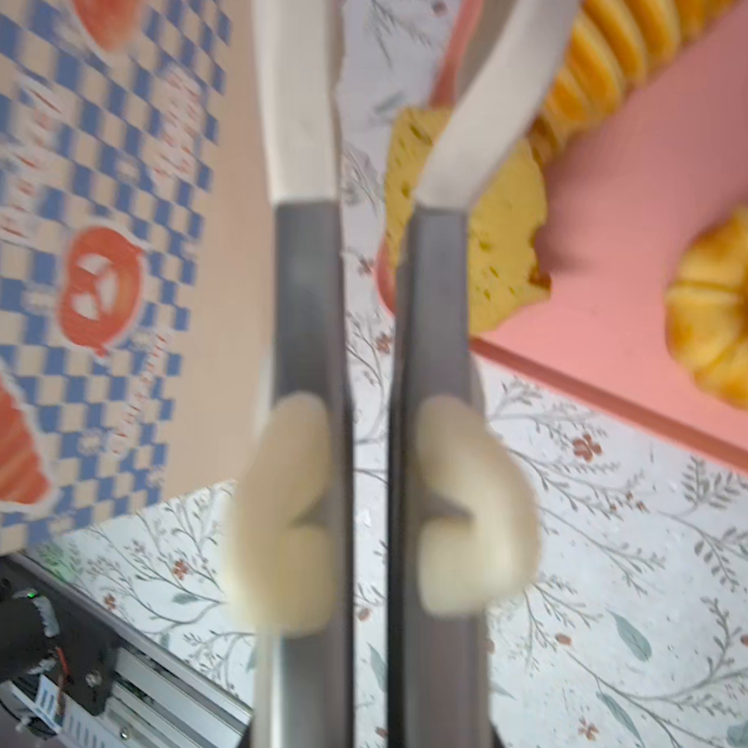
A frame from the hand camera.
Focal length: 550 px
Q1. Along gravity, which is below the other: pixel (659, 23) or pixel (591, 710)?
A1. It's pixel (591, 710).

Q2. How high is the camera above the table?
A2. The camera is at 31.9 centimeters.

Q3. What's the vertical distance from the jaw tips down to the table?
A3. The drop is 23.5 centimeters.

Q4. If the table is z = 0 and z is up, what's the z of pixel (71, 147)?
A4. Its height is 17.7 centimeters.

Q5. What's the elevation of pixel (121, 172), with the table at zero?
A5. Its height is 15.4 centimeters.

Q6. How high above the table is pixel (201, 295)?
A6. It's 9.9 centimeters up.

